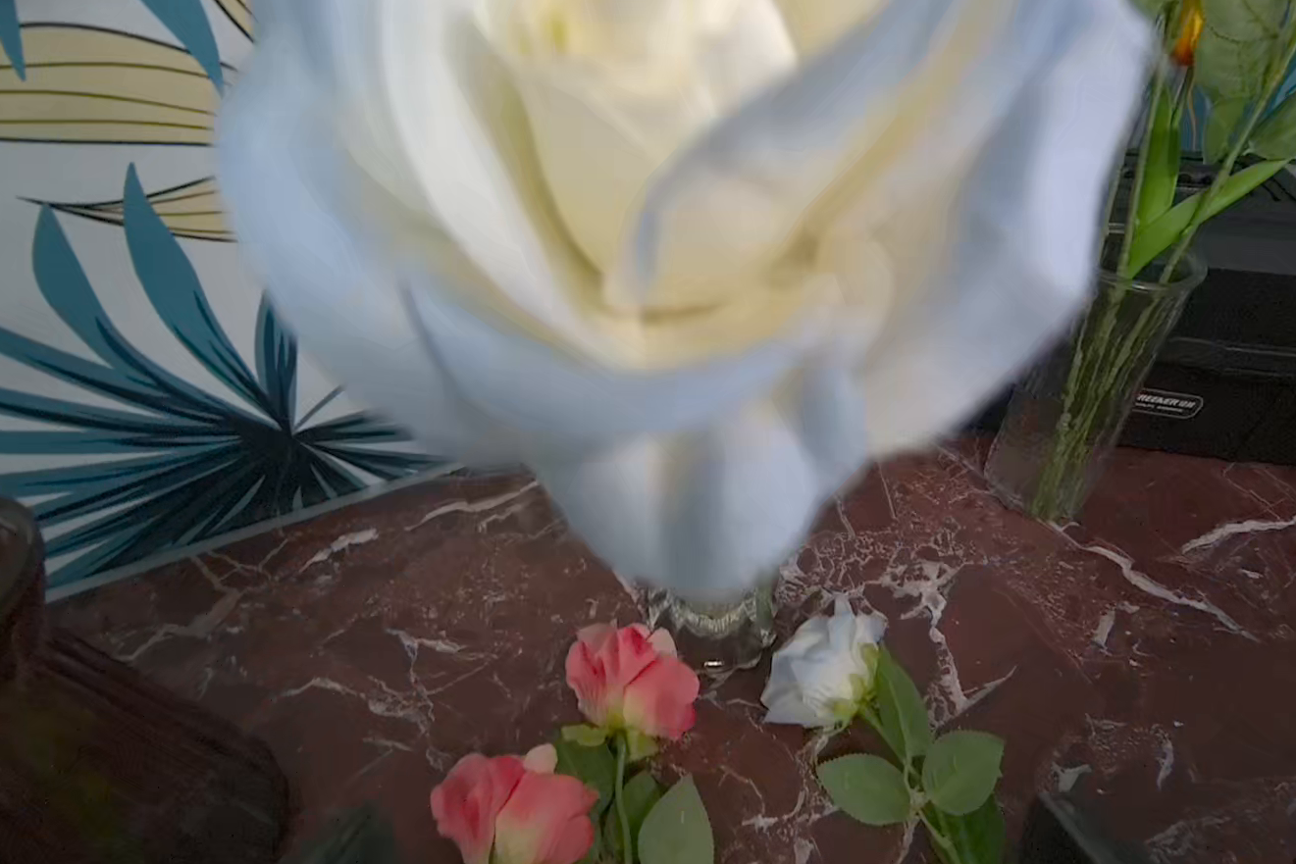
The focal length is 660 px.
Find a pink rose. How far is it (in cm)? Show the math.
Location: (633, 685)
Opposite edges: (566, 670), (698, 688)
Apparent size = √((698 − 566)² + (688 − 670)²) = 133 px
Physical size ≈ 7.8 cm
Distance = focal length × physical size ÷ apparent size = 660 × 7.8 ÷ 133 = 38.7 cm
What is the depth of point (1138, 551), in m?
0.507
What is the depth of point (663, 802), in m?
0.351
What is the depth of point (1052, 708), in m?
0.419
